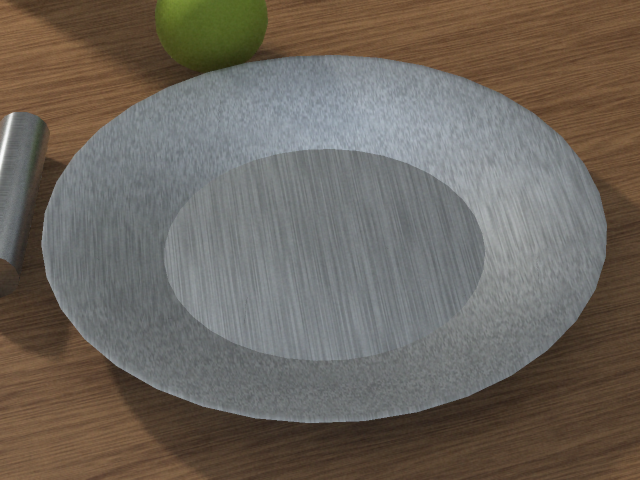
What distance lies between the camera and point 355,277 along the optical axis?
906mm

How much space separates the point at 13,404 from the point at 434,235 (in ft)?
0.72

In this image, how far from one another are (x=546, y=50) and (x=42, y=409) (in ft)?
1.20

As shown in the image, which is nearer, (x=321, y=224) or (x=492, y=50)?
(x=321, y=224)

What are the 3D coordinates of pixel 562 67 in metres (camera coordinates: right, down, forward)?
(0.131, -0.093, 1.038)

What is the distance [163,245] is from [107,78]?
148 millimetres

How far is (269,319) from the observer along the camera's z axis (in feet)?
2.90

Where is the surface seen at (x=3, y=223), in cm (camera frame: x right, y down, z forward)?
(-14.9, -0.8, 90.5)

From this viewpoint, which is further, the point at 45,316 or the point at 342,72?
the point at 342,72

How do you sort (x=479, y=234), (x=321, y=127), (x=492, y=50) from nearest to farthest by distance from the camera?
(x=479, y=234) < (x=321, y=127) < (x=492, y=50)

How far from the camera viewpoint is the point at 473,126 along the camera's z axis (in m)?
0.97

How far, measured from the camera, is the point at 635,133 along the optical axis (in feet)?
3.26

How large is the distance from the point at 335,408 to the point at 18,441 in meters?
0.14

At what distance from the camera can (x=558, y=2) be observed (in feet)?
3.56

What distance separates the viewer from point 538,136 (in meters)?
0.96

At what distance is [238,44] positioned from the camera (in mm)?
1009

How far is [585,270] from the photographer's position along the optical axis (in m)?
0.88

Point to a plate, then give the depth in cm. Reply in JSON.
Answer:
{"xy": [324, 238], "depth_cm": 92.7}
